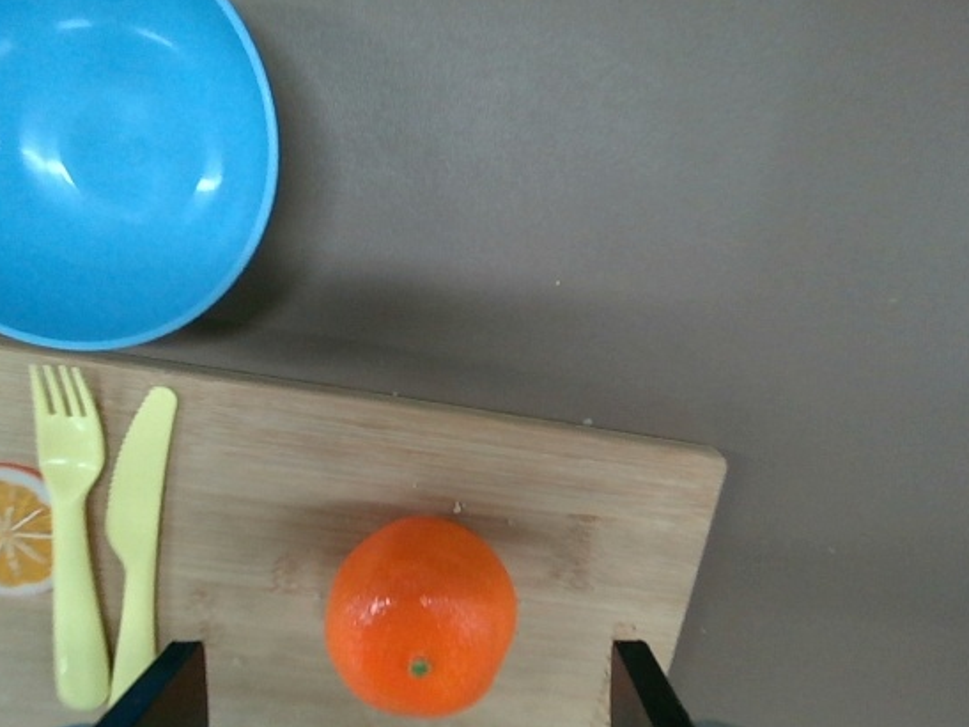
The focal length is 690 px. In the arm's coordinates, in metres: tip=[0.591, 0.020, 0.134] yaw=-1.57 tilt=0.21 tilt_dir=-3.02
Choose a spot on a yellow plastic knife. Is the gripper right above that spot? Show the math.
Yellow plastic knife: pixel (142, 458)
Spot straight below the gripper: (420, 456)
Error right in the image ≈ -0.113 m
Error up in the image ≈ 0.004 m
Image right, in the arm's axes = (cos(yaw), sin(yaw)) = (cos(-1.57), sin(-1.57)) = (0.001, -1.000)
Image up, in the arm's axes = (-sin(yaw), cos(yaw)) = (1.000, 0.001)
Move = error right × image right + error up × image up = -0.113 × (0.001, -1.000) + 0.004 × (1.000, 0.001) = (0.004, 0.113) m
Goal = tip + move = (0.591, 0.020) + (0.004, 0.113) = (0.595, 0.133) m
Distance to move = √(0.004² + 0.113²) = 0.113 m
Lined up (within 0.02 m)? 0.113 ≥ 0.02, so no
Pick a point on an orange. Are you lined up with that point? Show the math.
Orange: pixel (422, 596)
Spot straight below the gripper: (420, 456)
Error right in the image ≈ 0.000 m
Error up in the image ≈ -0.033 m
Image right, in the arm's axes = (cos(yaw), sin(yaw)) = (cos(-1.57), sin(-1.57)) = (0.001, -1.000)
Image up, in the arm's axes = (-sin(yaw), cos(yaw)) = (1.000, 0.001)
Move = error right × image right + error up × image up = 0.000 × (0.001, -1.000) + (-0.033) × (1.000, 0.001) = (-0.033, 0.000) m
Goal = tip + move = (0.591, 0.020) + (-0.033, 0.000) = (0.558, 0.020) m
Distance to move = √((-0.033)² + 0.000²) = 0.033 m
Lined up (within 0.02 m)? 0.033 ≥ 0.02, so no
